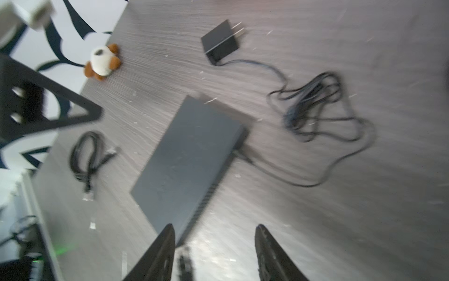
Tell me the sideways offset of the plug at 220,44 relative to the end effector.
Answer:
1.1 cm right
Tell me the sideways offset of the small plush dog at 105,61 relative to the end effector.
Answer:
25.8 cm left
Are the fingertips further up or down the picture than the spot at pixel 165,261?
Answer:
up
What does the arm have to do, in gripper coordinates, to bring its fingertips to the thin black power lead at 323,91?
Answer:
12.2 cm right, 5.6 cm up, 11.6 cm forward
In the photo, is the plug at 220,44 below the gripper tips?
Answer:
no
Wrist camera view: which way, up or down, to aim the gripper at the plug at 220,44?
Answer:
up
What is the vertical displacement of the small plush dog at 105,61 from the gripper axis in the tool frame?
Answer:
7.9 cm up
